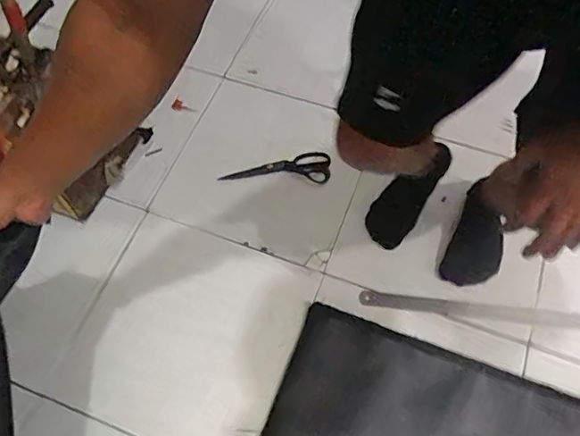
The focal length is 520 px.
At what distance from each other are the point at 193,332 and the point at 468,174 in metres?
0.648

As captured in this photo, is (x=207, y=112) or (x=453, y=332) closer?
(x=453, y=332)

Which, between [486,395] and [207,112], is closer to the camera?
[486,395]

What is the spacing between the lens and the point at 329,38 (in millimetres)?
1182

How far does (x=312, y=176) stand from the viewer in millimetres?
1134

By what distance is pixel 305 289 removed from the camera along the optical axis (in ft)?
3.312

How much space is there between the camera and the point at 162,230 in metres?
1.096

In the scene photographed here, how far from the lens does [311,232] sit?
1.079 meters

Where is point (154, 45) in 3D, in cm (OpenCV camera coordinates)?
(-11.1, -14.1, 42.5)

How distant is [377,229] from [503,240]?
253 mm

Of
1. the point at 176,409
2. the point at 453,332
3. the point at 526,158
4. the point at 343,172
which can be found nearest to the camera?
the point at 526,158

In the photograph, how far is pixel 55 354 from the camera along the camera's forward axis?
0.952m

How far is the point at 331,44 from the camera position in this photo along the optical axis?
1182 mm

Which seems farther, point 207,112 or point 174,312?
point 207,112

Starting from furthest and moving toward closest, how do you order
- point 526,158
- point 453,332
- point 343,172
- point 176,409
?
point 343,172, point 453,332, point 176,409, point 526,158

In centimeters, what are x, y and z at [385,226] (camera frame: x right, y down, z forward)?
(19.8, 1.7, 107.1)

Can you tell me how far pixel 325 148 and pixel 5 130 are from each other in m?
0.629

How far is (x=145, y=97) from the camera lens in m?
0.452

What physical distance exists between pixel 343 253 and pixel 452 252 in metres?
0.221

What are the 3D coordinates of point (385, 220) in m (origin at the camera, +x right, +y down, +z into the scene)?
(0.196, 0.005, 1.072)

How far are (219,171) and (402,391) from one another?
591mm

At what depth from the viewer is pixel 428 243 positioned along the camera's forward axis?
3.469 ft

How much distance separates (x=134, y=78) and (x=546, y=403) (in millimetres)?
857
